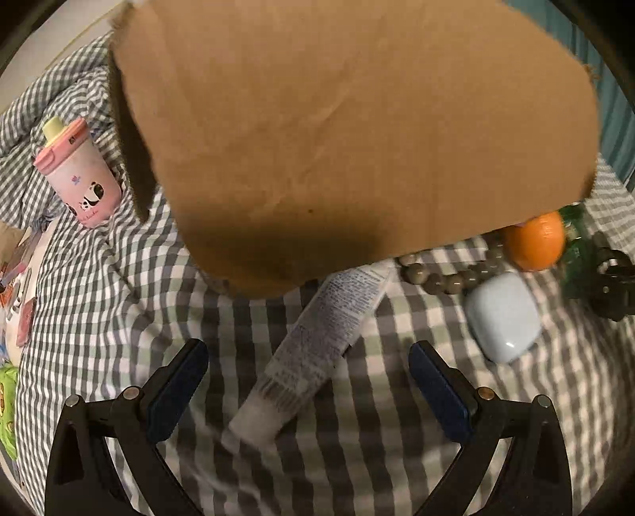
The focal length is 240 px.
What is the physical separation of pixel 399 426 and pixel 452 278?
0.272ft

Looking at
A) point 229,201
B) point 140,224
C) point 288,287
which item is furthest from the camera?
point 140,224

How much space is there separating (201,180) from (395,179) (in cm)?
5.4

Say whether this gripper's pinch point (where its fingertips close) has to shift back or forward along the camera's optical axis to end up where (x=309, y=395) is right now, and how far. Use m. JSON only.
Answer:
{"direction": "back", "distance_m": 0.029}

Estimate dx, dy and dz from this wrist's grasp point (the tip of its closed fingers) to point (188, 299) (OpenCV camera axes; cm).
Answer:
(-7.0, -1.8, 0.3)

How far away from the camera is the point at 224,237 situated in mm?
67

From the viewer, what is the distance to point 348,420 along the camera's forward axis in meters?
0.095

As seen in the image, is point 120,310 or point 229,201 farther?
point 120,310

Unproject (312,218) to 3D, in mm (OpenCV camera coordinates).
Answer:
(2, -15, 69)

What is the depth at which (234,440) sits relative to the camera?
9.0 centimetres

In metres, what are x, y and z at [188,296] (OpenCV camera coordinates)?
(-0.071, 0.015, 0.134)

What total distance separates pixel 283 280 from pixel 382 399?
0.073 metres

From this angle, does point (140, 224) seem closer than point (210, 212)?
No

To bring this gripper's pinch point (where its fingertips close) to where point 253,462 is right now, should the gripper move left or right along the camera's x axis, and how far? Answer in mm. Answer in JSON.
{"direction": "left", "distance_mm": 25}

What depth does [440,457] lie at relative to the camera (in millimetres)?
77

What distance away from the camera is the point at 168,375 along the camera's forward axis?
7.5 centimetres

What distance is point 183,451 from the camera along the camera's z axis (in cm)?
8.4

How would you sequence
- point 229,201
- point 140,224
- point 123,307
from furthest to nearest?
1. point 140,224
2. point 123,307
3. point 229,201

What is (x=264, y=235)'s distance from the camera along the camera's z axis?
70 millimetres

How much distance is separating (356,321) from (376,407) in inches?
1.75

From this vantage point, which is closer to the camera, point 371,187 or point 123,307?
point 371,187

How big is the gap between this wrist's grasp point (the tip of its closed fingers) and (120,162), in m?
0.358

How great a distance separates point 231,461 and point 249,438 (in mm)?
18

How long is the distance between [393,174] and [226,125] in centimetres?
4.7

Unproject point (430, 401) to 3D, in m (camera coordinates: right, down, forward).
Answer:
(0.050, 0.053, 0.080)

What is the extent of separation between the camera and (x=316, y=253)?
3.02 inches

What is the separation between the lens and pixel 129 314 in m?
0.124
